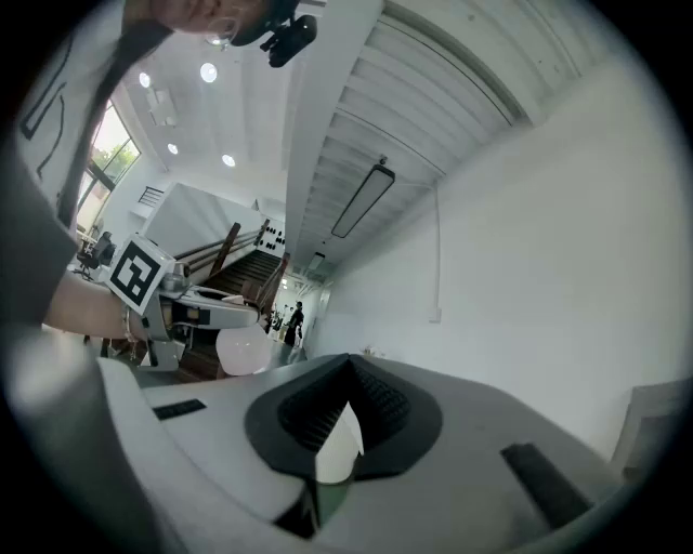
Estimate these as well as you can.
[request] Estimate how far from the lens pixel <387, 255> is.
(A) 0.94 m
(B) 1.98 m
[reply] B
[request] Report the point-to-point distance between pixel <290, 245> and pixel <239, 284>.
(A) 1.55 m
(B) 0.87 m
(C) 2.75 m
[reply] A
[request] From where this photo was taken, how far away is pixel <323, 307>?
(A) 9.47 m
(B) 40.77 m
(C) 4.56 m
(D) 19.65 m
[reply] C
